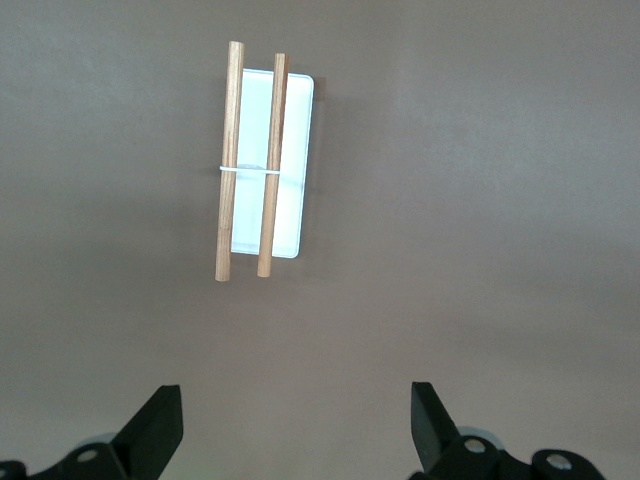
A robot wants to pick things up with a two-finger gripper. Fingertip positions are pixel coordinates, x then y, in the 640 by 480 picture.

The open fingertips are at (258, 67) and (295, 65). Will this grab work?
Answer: No

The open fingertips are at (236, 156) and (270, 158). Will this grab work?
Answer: No

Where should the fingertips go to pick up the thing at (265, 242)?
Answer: [[247, 179], [293, 165]]

